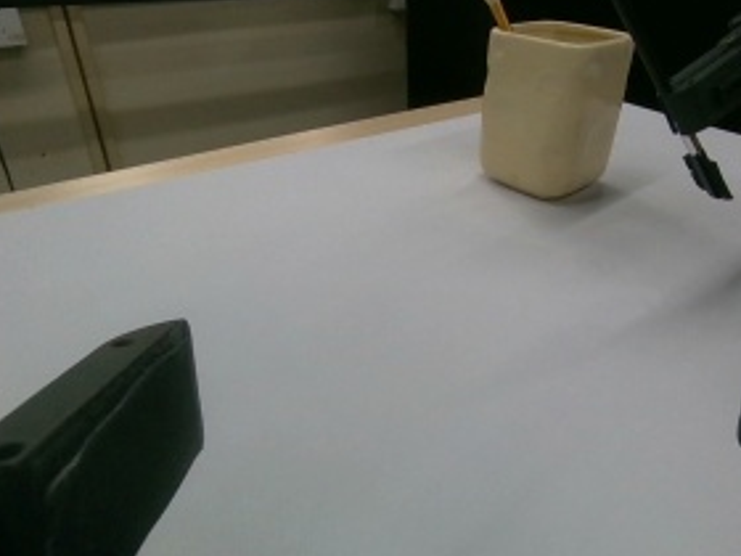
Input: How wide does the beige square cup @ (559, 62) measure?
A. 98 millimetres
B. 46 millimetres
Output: A
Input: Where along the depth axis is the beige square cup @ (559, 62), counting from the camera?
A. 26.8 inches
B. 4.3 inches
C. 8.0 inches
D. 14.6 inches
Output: D
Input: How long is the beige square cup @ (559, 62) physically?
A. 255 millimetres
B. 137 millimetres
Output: B
